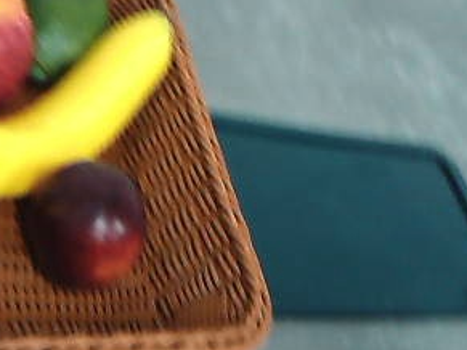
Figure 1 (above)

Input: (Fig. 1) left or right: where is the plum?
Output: Left.
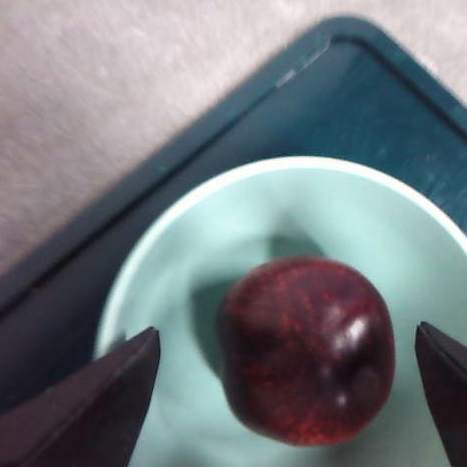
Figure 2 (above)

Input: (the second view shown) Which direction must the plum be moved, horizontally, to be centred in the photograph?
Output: Left.
